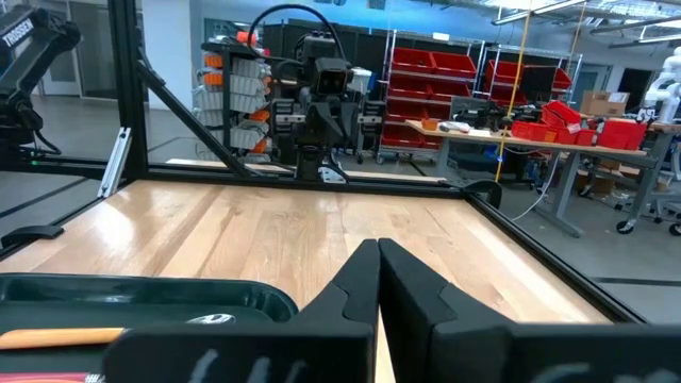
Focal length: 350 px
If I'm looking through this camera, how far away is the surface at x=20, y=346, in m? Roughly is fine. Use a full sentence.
The distance between the lens and the surface at x=20, y=346 is 0.3 meters.
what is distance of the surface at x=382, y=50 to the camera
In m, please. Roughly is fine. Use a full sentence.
The surface at x=382, y=50 sits 4.0 meters from the camera.
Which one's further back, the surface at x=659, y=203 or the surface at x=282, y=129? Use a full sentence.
In this photo, of the surface at x=659, y=203 and the surface at x=282, y=129, the more distant one is the surface at x=659, y=203.
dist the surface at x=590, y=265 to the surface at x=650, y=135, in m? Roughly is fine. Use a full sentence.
The distance from the surface at x=590, y=265 to the surface at x=650, y=135 is 1.3 meters.
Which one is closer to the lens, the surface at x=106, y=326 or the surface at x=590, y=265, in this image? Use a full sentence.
In the depth comparison of the surface at x=106, y=326 and the surface at x=590, y=265, the closer one is the surface at x=106, y=326.
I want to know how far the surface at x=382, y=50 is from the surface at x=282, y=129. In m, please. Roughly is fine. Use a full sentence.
The surface at x=382, y=50 and the surface at x=282, y=129 sit about 3.9 meters from each other.
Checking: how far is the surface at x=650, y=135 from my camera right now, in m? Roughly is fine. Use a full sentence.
The range from the camera to the surface at x=650, y=135 is 2.7 meters.
